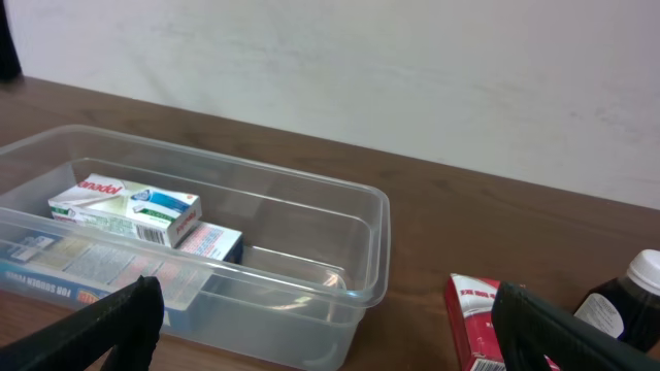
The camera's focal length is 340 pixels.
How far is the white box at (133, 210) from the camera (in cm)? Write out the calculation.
Real size ~ 12.5 cm
Edges: (58, 194), (194, 223)
Size in pixels = sqrt((194 - 58)**2 + (223 - 194)**2) = 139 px
Depth = focal length * real size / size in pixels = 340 * 12.5 / 139 = 30.6 cm
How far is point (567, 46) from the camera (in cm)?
48.0
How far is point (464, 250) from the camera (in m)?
0.402
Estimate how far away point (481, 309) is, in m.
0.286
